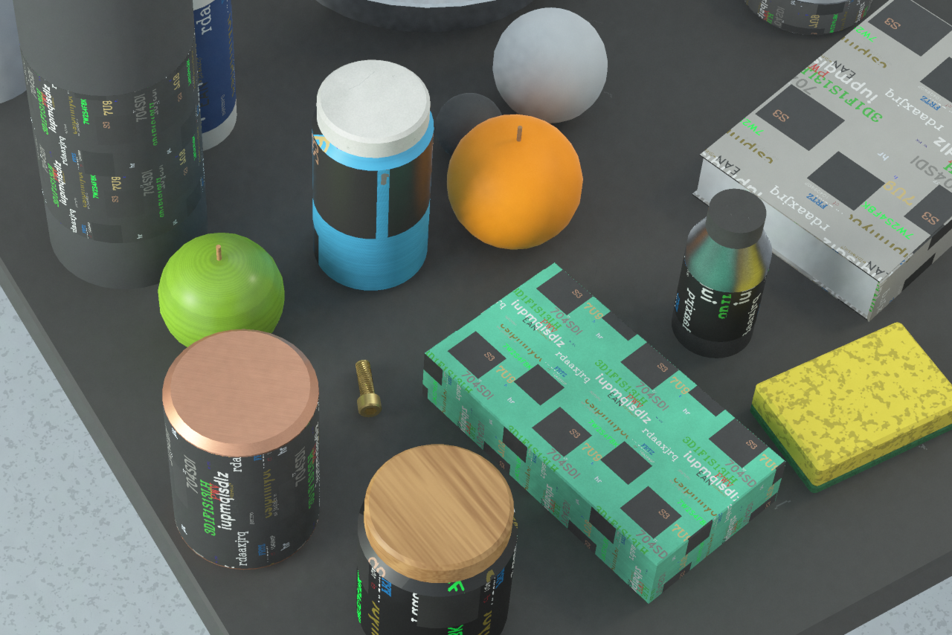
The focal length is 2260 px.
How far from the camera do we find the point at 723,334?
1215mm

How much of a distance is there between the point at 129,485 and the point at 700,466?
29.5cm

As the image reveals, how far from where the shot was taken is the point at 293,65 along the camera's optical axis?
1348 mm

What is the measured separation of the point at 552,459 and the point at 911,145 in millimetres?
306

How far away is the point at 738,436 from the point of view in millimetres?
1155

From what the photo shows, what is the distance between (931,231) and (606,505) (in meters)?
0.26

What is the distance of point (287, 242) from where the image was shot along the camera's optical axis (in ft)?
4.15

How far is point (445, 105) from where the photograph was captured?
1293 millimetres

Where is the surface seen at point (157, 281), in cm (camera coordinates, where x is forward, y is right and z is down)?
(124.2, -17.5, -2.0)

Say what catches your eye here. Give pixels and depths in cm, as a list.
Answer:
- jar (436, 545): 103.8 cm
- sponge (854, 407): 118.7 cm

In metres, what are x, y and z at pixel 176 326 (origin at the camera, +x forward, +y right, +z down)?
(1.183, -0.157, 0.005)

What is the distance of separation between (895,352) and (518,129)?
23.5 centimetres

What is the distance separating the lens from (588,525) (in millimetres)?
1139

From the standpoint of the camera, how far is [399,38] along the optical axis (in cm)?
136.7

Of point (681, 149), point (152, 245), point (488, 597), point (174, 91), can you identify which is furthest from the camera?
point (681, 149)

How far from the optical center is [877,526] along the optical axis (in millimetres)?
1171

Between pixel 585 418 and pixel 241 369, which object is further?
pixel 585 418
